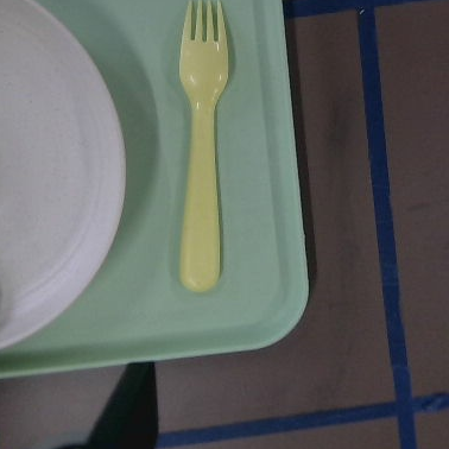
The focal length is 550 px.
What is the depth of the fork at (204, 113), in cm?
30.1
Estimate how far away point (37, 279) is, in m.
0.305
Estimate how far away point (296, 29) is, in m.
0.301
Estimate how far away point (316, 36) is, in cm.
30.2
